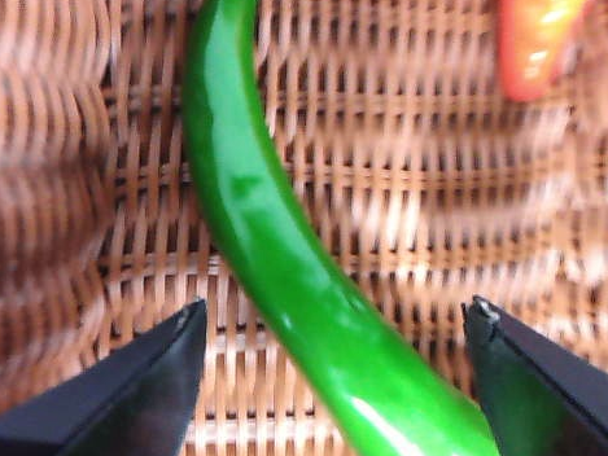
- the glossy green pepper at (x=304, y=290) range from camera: 13.4 centimetres.
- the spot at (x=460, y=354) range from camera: 16.8 centimetres.
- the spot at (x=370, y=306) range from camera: 13.9 centimetres.
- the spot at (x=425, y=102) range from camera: 16.1 centimetres.
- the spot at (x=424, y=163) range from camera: 16.2 centimetres.
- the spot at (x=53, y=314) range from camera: 14.0 centimetres.
